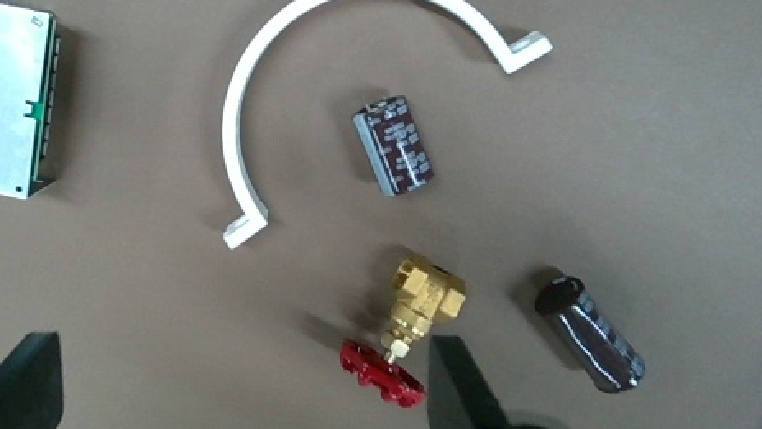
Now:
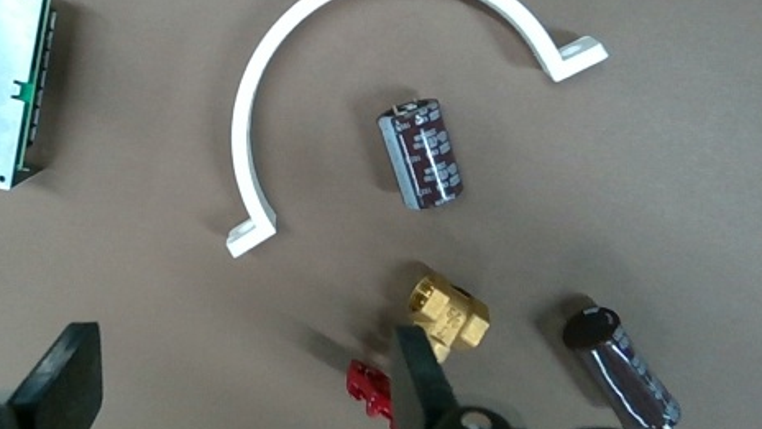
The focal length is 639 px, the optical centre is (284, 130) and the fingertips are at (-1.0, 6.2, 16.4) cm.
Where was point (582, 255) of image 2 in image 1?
[547, 229]
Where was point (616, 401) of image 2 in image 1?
[586, 361]
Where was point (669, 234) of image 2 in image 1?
[624, 205]
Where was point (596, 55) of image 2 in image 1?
[542, 47]
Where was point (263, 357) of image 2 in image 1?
[263, 341]
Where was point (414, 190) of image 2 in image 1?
[389, 179]
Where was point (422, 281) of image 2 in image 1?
[404, 262]
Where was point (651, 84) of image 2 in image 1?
[596, 71]
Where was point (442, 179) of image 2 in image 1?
[413, 167]
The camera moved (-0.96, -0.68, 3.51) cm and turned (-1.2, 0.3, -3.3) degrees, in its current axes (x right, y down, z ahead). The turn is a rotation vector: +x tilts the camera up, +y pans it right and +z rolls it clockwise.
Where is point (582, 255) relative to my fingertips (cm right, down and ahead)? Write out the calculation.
In image 1: (547, 229)
Lens distortion: small
Corrected for the turn = (547, 229) rotated by (1.2, -0.3, 3.3) degrees = (537, 230)
Shift in x = 537 − 582 = -45 px
Pixels from centre = 537 − 284 = 253 px
Depth = (focal length × move right − pixels from centre × move ahead) / shift = (639 × (-0.96) − 253 × 3.51) / (-45) = (-613.44 − 888.03) / (-45) = -1501.47 / (-45) = 33.4 cm
Right of the camera ≈ 15.7 cm
Down from the camera ≈ 6.6 cm
From the fingertips = (right, down, depth) − fingertips = (15.7, 6.6, 33.4) − (-1.0, 6.2, 16.4) = (16.7, 0.4, 17.0) cm
Would closing now pinch that exact spot? no
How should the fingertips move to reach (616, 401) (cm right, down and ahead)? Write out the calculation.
In image 1: (586, 361)
Lens distortion: small
Corrected for the turn = (586, 361) rotated by (1.2, -0.3, 3.3) degrees = (566, 362)
Shift in x = 566 − 616 = -50 px
Pixels from centre = 566 − 284 = 282 px
Depth = (focal length × move right − pixels from centre × move ahead) / shift = (639 × (-0.96) − 282 × 3.51) / (-50) = (-613.44 − 989.82) / (-50) = -1603.26 / (-50) = 32.1 cm
Right of the camera ≈ 16.9 cm
Down from the camera ≈ 13.8 cm
From the fingertips = (right, down, depth) − fingertips = (16.9, 13.8, 32.1) − (-1.0, 6.2, 16.4) = (17.9, 7.6, 15.7) cm
Would closing now pinch that exact spot? no
